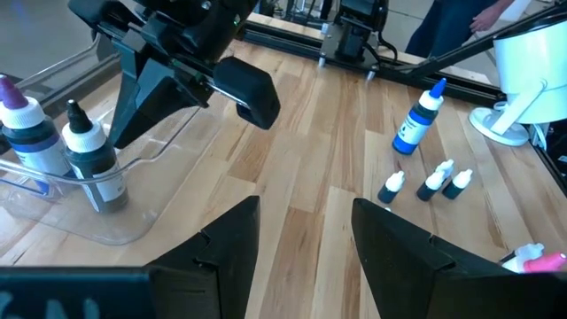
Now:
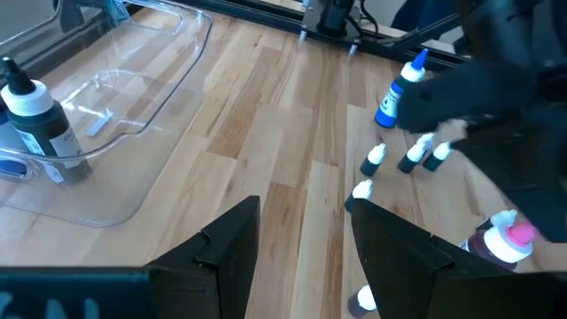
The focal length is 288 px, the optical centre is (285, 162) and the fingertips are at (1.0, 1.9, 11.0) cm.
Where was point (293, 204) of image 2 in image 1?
[311, 229]
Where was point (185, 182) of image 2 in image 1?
[206, 205]
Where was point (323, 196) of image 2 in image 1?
[341, 222]
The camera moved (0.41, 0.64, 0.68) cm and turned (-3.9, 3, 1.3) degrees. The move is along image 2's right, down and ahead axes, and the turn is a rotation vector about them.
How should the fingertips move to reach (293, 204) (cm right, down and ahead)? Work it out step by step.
In image 1: (311, 229)
Lens distortion: small
With the camera's turn undone = (311, 229) rotated by (3.9, -3, -1.3) degrees = (297, 208)
Shift in x = 297 − 293 = 4 px, too small to triangulate
Estimated depth ≈ 31.5 cm
Right of the camera = (x − centre x) × depth / focal length = (293 − 285) × 31.5 / 288 = 0.9 cm
Down from the camera = (y − centre y) × depth / focal length = (204 − 162) × 31.5 / 288 = 4.6 cm
From the fingertips = (right, down, depth) − fingertips = (0.9, 4.6, 31.5) − (1.0, 1.9, 11.0) = (-0.1, 2.7, 20.5) cm
If I closed now, would that point be between the fingertips? no
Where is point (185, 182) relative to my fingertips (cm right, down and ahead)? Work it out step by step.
In image 1: (206, 205)
Lens distortion: small
With the camera's turn undone = (206, 205) rotated by (3.9, -3, -1.3) degrees = (191, 188)
Shift in x = 191 − 185 = 6 px, too small to triangulate
Estimated depth ≈ 30.5 cm
Right of the camera = (x − centre x) × depth / focal length = (185 − 285) × 30.5 / 288 = -10.6 cm
Down from the camera = (y − centre y) × depth / focal length = (182 − 162) × 30.5 / 288 = 2.1 cm
From the fingertips = (right, down, depth) − fingertips = (-10.6, 2.1, 30.5) − (1.0, 1.9, 11.0) = (-11.6, 0.2, 19.5) cm
If I closed now, would that point be between the fingertips? no
